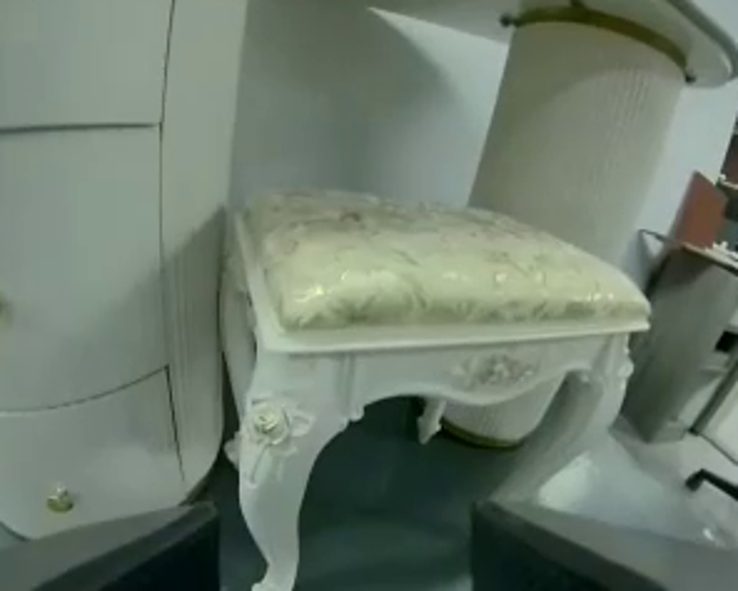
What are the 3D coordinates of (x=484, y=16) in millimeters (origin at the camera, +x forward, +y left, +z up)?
(576, -205, 496)

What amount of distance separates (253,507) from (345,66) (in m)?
0.780

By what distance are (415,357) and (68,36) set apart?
0.296 meters

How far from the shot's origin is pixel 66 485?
0.936ft

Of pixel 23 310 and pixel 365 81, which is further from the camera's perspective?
pixel 365 81

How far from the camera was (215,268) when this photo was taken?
1.272ft

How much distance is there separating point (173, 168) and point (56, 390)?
0.211 metres

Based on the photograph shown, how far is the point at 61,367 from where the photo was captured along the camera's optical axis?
25.1 centimetres

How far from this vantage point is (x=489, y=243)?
0.977 ft

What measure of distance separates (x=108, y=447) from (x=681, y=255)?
1.846 metres

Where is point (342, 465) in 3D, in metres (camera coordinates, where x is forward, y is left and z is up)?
(0.595, 0.043, -0.286)

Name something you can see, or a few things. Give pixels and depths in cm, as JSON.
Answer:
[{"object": "stool", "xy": [430, 268], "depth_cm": 22.5}, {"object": "rounded drawer pedestal", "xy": [33, 183], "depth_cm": 19.3}]

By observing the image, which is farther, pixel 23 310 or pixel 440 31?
pixel 440 31

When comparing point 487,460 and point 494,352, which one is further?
point 487,460

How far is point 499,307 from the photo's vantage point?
236 mm

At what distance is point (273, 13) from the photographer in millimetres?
617

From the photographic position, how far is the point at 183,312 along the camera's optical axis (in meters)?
0.347

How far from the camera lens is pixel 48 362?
242 millimetres
